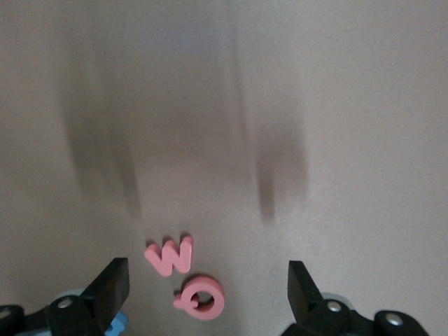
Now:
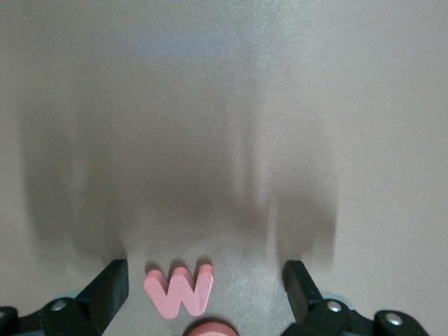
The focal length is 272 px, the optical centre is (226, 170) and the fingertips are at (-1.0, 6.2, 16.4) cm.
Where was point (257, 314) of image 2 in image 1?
[232, 262]
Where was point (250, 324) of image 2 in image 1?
[227, 273]
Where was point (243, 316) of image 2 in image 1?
[222, 267]
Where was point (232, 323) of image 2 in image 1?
[213, 275]
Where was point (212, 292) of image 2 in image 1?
[194, 253]
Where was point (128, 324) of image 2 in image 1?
[137, 283]
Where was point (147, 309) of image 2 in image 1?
[152, 272]
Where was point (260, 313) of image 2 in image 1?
[234, 262]
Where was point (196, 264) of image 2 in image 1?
[180, 237]
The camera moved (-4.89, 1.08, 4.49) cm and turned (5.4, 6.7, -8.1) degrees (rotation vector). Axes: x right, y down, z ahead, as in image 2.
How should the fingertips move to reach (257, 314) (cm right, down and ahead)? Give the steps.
Match in image 1: (232, 262)
Lens distortion: small
With the camera's turn undone = (232, 262) rotated by (-5.4, -6.7, 8.1) degrees = (184, 290)
Parallax in x = 184 − 257 = -73 px
Pixels from centre = 184 − 226 = -42 px
Depth = (focal length × move right − pixels from centre × move ahead) ÷ parallax = (272 × (-4.89) − (-42) × 4.49) ÷ (-73) = (-1330.08 − (-188.58)) ÷ (-73) = -1141.5 ÷ (-73) = 15.6 cm
Right of the camera = (x − centre x) × depth ÷ focal length = (257 − 226) × 15.6 ÷ 272 = 1.8 cm
Down from the camera = (y − centre y) × depth ÷ focal length = (314 − 170) × 15.6 ÷ 272 = 8.3 cm
From the fingertips = (right, down, depth) − fingertips = (1.8, 8.3, 15.6) − (-1.0, 6.2, 16.4) = (2.8, 2.1, -0.8) cm
Between the fingers? no
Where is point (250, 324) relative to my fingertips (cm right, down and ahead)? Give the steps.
Match in image 1: (227, 273)
Lens distortion: small
With the camera's turn undone = (227, 273) rotated by (-5.4, -6.7, 8.1) degrees = (177, 301)
Parallax in x = 177 − 250 = -73 px
Pixels from centre = 177 − 226 = -49 px
Depth = (focal length × move right − pixels from centre × move ahead) ÷ parallax = (272 × (-4.89) − (-49) × 4.49) ÷ (-73) = (-1330.08 − (-220.01)) ÷ (-73) = -1110.07 ÷ (-73) = 15.2 cm
Right of the camera = (x − centre x) × depth ÷ focal length = (250 − 226) × 15.2 ÷ 272 = 1.3 cm
Down from the camera = (y − centre y) × depth ÷ focal length = (324 − 170) × 15.2 ÷ 272 = 8.6 cm
From the fingertips = (right, down, depth) − fingertips = (1.3, 8.6, 15.2) − (-1.0, 6.2, 16.4) = (2.3, 2.4, -1.2) cm
Between the fingers? no
